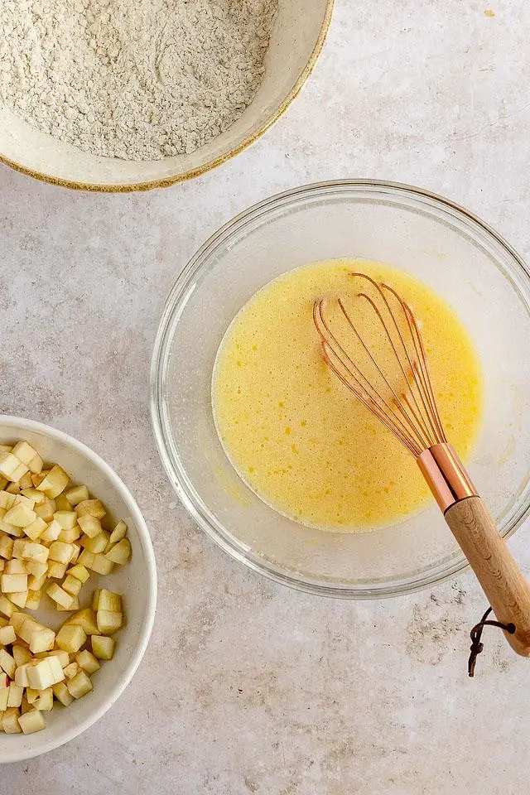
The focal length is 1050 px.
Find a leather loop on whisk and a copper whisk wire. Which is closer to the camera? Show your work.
Leather loop on whisk: pixel (479, 635), depth ≈ 55.4 cm
Copper whisk wire: pixel (387, 375), depth ≈ 65.9 cm
Compare the depths: 55.4 < 65.9
Answer: leather loop on whisk
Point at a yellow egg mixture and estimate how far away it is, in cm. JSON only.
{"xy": [319, 409], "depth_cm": 65.4}
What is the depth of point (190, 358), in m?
0.677
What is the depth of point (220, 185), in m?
0.677
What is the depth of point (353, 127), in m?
0.678
